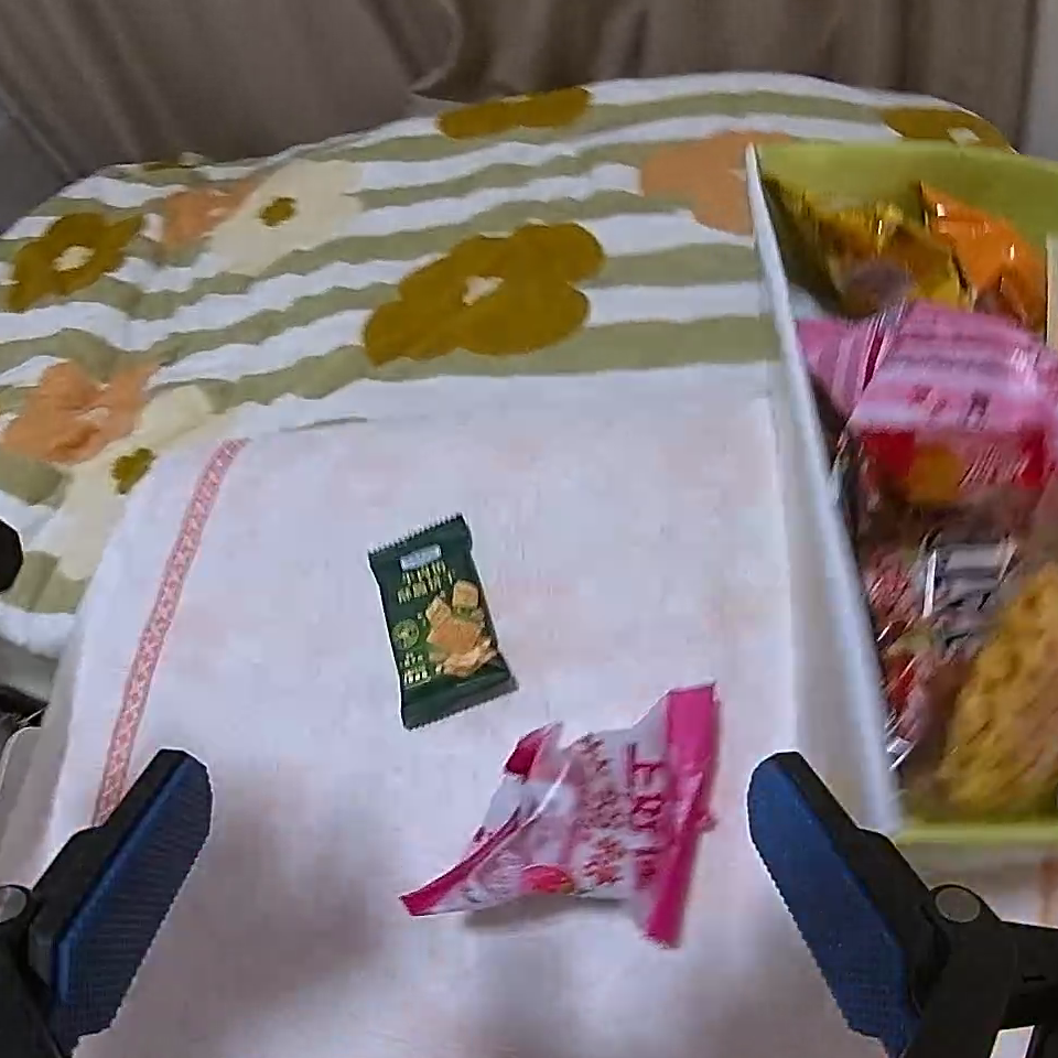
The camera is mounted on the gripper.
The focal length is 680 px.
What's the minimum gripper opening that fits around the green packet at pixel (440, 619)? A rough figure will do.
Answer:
48 mm
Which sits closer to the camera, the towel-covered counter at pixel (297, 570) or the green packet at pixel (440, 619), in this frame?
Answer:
the green packet
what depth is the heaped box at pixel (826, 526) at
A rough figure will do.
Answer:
154 mm
